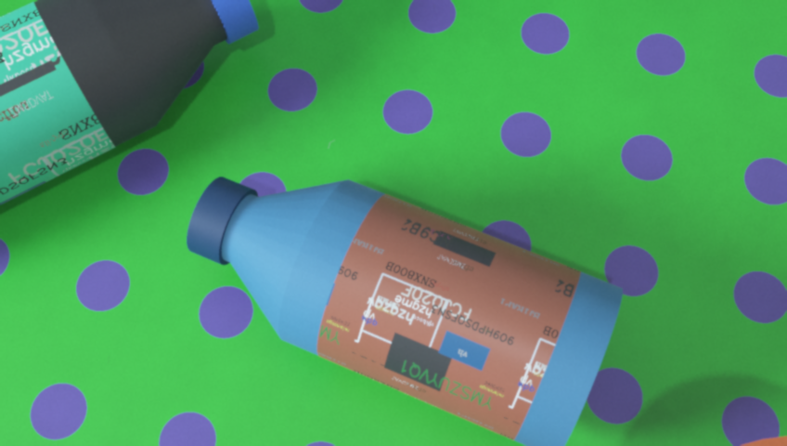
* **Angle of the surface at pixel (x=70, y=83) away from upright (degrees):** 53
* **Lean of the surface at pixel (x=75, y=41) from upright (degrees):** 75
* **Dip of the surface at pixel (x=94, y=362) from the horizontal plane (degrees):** 0
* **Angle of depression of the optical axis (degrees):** 68
